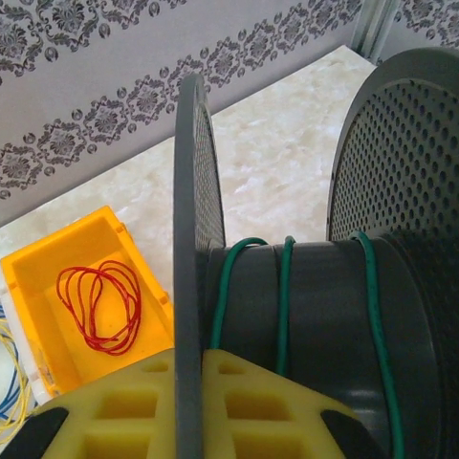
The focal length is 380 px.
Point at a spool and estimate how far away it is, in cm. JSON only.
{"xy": [321, 316], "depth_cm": 11.3}
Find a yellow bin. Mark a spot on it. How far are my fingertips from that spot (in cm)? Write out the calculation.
Where the fingertips would meet: pixel (194, 369), depth ≈ 9.4 cm
Yellow bin: pixel (35, 273), depth ≈ 39.0 cm
Forward = object depth - fingertip depth = 39.0 - 9.4 = 29.6 cm
Right of the fingertips ≈ -16.3 cm
Down from the fingertips ≈ 0.9 cm
Distance = √(forward² + right² + down²) = √(29.6² + (-16.3)² + 0.9²) = 33.8 cm
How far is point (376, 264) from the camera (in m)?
0.119
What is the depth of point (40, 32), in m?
0.348
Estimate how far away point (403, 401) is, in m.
0.104
